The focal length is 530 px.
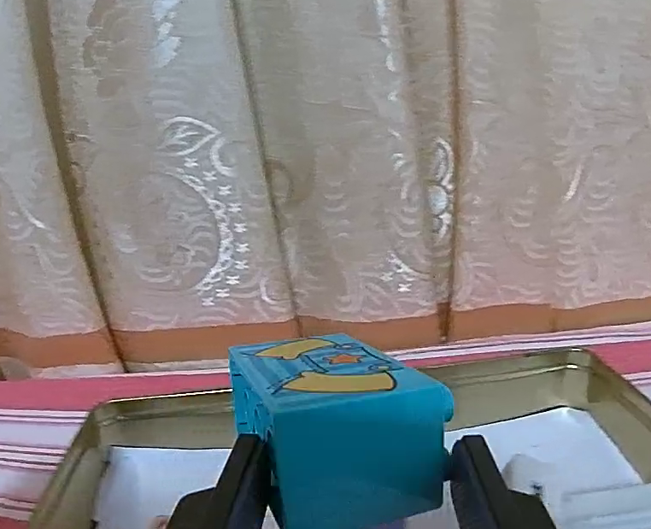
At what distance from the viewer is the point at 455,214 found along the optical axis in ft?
1.226

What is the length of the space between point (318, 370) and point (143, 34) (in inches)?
12.04

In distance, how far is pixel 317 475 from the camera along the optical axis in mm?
99

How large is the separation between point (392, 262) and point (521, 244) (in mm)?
101

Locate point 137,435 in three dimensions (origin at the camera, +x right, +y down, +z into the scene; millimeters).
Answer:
(-108, 94, 273)

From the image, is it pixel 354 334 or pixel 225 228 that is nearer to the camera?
pixel 225 228

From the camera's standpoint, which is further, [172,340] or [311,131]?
[172,340]

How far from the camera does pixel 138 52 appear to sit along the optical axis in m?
0.334

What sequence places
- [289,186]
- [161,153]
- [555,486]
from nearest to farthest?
1. [555,486]
2. [161,153]
3. [289,186]

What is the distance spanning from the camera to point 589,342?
0.393 metres

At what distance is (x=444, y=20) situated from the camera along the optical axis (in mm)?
332

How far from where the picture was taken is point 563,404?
28.8 cm

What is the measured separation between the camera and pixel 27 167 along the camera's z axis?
1.147 ft

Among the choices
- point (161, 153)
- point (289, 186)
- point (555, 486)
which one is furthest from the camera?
point (289, 186)

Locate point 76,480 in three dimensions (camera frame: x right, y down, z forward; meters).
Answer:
(-0.124, 0.103, 0.221)

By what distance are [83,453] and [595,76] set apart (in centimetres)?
41.4

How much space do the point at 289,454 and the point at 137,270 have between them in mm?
329

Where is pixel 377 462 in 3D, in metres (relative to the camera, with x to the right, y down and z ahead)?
(0.010, 0.040, 0.102)

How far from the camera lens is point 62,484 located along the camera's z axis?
0.207 m

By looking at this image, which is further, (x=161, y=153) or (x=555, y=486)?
(x=161, y=153)

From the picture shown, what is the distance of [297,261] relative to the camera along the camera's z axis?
40.3 cm

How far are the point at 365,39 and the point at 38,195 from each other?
0.867 ft

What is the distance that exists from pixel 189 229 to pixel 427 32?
221 mm
